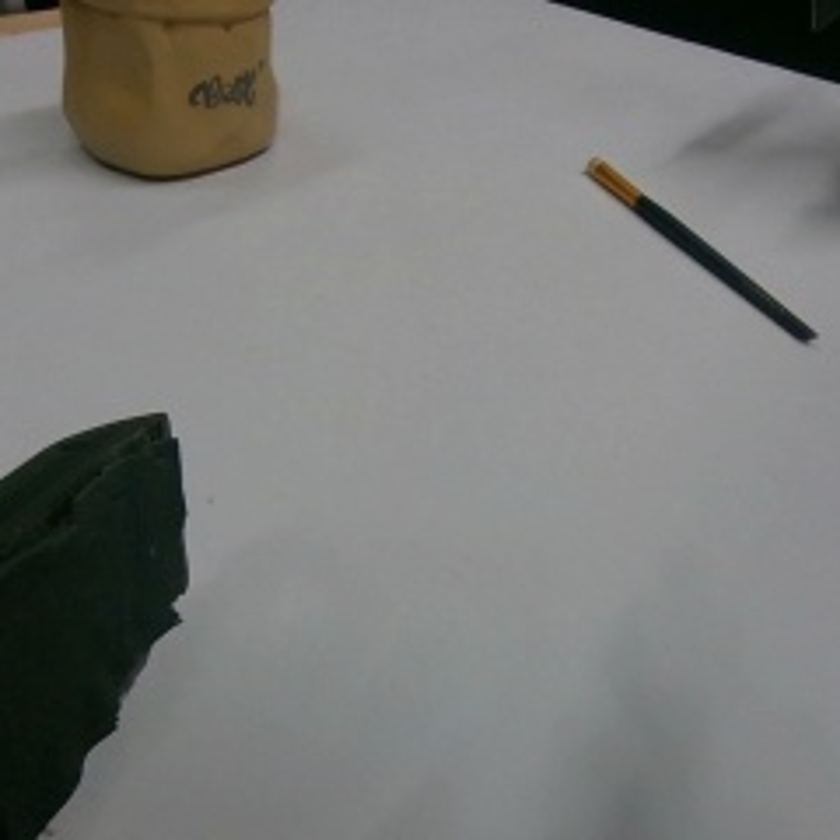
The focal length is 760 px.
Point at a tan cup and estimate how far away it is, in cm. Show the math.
Position in the image: (169, 82)
Opposite edges: (64, 89), (274, 89)
Apparent span = 274 - 64 = 210 px
Actual span ~ 8.0 cm
Distance = focal length * actual span / apparent span = 760 * 8.0 / 210 = 29.0 cm
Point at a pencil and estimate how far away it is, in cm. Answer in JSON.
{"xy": [649, 211], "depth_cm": 34.0}
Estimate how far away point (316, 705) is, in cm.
14.9
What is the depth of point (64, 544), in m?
0.07
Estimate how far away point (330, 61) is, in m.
0.45
